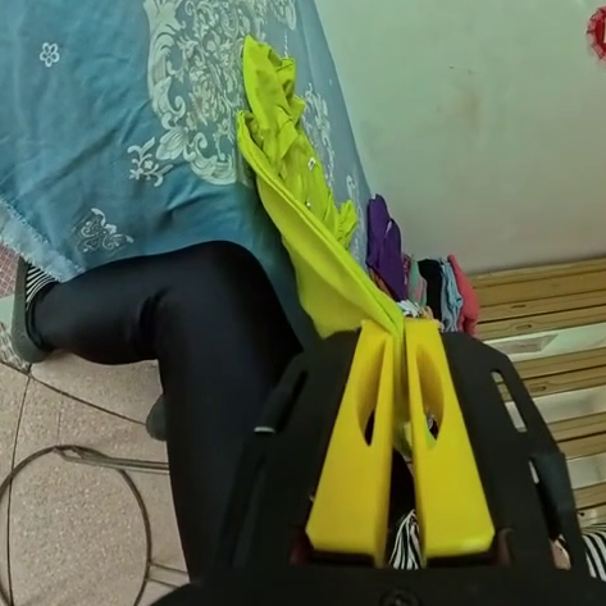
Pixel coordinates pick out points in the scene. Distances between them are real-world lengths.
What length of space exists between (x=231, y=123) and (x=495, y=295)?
10.076 ft

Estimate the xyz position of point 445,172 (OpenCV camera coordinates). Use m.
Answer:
(0.999, -0.988, 2.413)

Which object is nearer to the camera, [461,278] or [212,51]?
[212,51]

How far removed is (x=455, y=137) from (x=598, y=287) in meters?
2.115

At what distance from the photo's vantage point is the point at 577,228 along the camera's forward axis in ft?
8.589

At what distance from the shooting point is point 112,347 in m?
0.736

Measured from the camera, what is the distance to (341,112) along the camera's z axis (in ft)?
6.213

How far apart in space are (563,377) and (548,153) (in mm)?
1900

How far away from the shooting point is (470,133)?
6.890 feet

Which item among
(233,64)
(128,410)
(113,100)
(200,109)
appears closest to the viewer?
(113,100)

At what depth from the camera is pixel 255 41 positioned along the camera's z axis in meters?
0.828

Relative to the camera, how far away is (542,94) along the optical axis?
1.721 m

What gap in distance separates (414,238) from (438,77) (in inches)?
58.25

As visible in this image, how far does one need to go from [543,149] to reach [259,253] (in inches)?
94.54

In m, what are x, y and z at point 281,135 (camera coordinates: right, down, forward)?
(-0.069, -0.413, 0.854)

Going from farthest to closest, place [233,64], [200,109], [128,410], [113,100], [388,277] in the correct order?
[388,277] > [128,410] > [233,64] > [200,109] > [113,100]

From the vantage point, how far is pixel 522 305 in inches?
114.29

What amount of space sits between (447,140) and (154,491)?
8.626 ft

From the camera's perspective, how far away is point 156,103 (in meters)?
0.522

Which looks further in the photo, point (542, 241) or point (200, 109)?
point (542, 241)

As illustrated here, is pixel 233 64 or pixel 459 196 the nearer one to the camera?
pixel 233 64

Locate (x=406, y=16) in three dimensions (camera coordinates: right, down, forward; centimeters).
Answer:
(44.3, -155.8, 153.9)

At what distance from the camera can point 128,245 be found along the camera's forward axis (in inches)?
30.01
